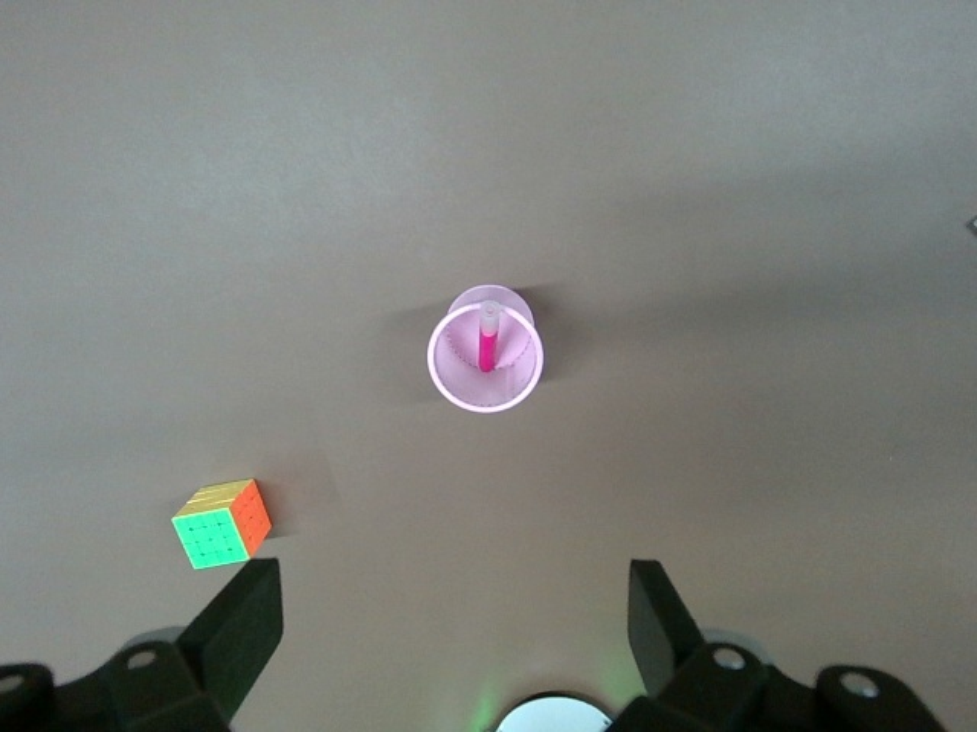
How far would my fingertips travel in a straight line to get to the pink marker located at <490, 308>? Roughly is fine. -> 30 cm in a straight line.
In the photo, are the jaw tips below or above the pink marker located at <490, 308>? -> In the photo, the jaw tips are below the pink marker located at <490, 308>.
